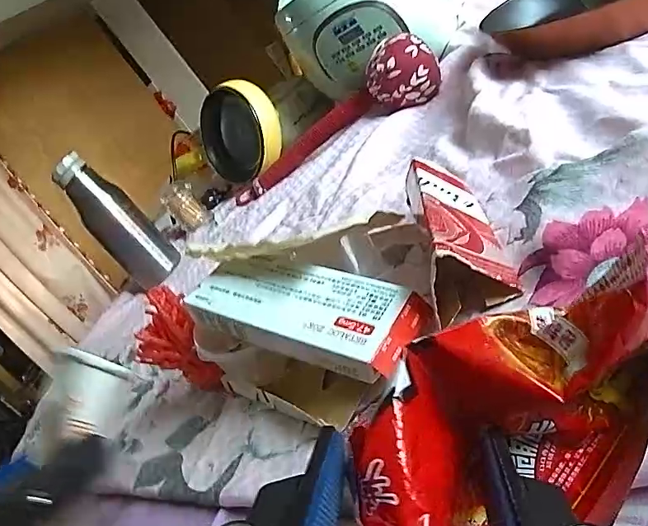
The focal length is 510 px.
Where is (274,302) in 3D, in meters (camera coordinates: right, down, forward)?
(-0.022, 0.017, 0.223)

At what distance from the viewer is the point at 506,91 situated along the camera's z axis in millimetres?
383

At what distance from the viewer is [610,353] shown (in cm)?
10.6

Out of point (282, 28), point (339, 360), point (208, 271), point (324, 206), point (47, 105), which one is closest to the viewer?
point (339, 360)

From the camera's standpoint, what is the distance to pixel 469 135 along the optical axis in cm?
35.4

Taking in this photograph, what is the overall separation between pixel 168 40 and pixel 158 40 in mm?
64

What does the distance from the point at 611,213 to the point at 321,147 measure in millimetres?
419

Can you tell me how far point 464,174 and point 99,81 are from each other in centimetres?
260.8

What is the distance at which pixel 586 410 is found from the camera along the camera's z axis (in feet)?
0.345

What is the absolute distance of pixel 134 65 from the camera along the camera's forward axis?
8.546 ft

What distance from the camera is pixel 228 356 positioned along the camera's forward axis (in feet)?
0.766

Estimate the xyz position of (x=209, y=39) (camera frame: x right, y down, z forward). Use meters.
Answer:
(-0.622, -1.150, 2.400)

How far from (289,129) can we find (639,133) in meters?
0.527

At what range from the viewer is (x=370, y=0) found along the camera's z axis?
52.8 centimetres

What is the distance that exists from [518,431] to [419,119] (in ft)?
1.344

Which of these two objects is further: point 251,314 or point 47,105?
point 47,105

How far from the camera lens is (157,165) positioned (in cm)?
256.5

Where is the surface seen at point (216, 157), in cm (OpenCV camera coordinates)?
(-16.2, -15.6, 73.1)

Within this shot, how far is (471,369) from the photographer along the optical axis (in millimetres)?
119

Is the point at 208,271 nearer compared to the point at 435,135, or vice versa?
the point at 435,135

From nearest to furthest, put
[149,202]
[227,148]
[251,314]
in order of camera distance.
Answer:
[251,314] < [227,148] < [149,202]

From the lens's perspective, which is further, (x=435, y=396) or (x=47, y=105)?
(x=47, y=105)

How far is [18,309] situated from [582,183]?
6.696 ft
